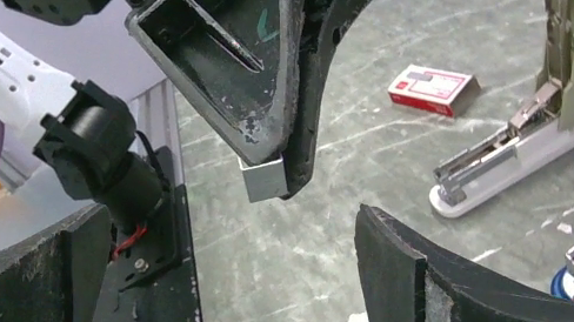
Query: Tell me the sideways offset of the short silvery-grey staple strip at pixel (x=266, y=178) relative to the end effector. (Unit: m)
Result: 0.01 metres to the right.
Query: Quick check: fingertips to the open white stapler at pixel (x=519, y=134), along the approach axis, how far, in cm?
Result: Around 15 centimetres.
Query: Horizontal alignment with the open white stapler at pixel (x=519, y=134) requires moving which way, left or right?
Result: Right.
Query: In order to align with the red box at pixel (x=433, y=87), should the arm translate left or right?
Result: Right.
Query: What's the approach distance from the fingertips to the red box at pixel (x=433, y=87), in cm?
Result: Around 25 centimetres.
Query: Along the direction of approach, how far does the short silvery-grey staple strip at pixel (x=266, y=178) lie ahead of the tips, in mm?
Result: Around 13 millimetres.
